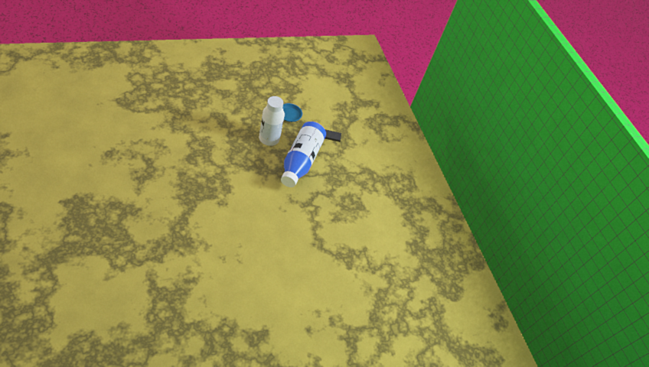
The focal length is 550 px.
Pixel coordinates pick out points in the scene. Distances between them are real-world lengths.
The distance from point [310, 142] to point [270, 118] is 90 mm.
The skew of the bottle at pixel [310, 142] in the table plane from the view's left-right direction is 71 deg.
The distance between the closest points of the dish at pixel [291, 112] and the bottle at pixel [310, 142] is 35 mm.
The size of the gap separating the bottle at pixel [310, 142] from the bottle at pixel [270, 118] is 33 mm.
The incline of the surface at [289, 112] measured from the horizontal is 0 deg.
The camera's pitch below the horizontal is 51 deg.
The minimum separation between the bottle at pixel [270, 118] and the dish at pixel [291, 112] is 35 mm.
